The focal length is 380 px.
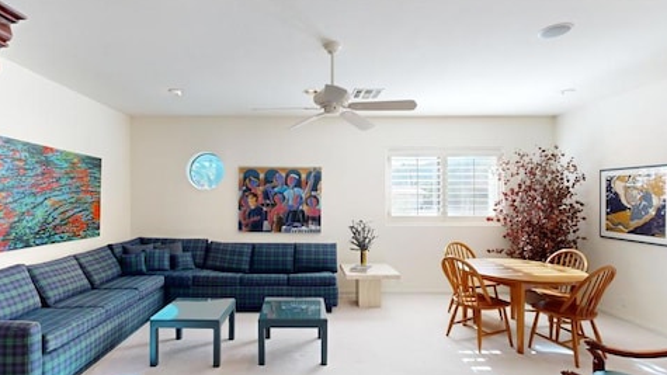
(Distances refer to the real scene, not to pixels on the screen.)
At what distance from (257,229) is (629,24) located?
4471mm

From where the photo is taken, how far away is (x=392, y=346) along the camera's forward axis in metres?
3.61

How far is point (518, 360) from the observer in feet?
11.2

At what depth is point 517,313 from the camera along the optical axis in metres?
3.65

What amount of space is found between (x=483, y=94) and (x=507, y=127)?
150 cm

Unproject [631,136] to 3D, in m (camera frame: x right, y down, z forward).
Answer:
(3.25, -0.55, 4.54)

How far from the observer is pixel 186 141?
18.0 ft

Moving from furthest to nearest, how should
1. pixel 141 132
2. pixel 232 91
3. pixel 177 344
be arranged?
1. pixel 141 132
2. pixel 232 91
3. pixel 177 344

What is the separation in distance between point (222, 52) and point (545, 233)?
4374mm

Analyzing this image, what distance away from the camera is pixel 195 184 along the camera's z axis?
551 cm

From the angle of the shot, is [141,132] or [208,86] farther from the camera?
[141,132]

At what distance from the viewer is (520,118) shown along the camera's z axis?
5817 millimetres

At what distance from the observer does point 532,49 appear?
326 centimetres

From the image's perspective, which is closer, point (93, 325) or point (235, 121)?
point (93, 325)

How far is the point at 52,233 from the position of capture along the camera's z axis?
12.1 feet

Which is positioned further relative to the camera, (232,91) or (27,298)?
(232,91)

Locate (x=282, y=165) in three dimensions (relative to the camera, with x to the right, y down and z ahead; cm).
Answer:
(-76, -33, 559)

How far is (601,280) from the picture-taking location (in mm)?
3364

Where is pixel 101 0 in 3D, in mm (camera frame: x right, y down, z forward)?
(-1423, -1142, 2263)

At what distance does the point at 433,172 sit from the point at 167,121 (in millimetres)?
4004

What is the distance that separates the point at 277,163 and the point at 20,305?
3.47 m

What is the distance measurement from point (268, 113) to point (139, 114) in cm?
186

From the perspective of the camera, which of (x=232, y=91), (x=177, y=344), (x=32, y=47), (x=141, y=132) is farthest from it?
(x=141, y=132)
